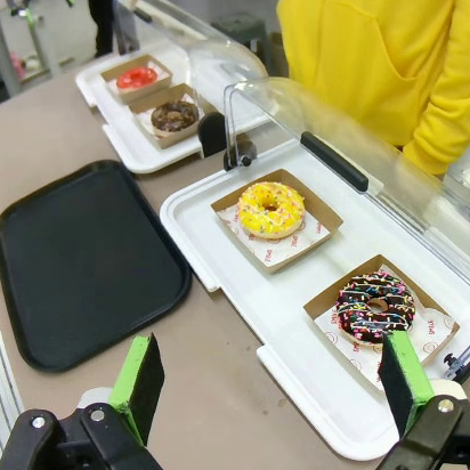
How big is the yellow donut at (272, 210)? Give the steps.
True span: about 9.4 cm
Edge pixels: (237, 211), (305, 211)
Span in the image = 305 - 237 = 68 px
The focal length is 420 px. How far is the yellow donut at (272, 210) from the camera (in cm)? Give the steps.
Distance = focal length * true span / span in the image = 420 * 9.4 / 68 = 58.1 cm
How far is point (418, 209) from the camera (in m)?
0.395
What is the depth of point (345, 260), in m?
0.551
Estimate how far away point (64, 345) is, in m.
0.488
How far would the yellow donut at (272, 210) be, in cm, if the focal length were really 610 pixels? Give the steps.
Distance = focal length * true span / span in the image = 610 * 9.4 / 68 = 84.3 cm
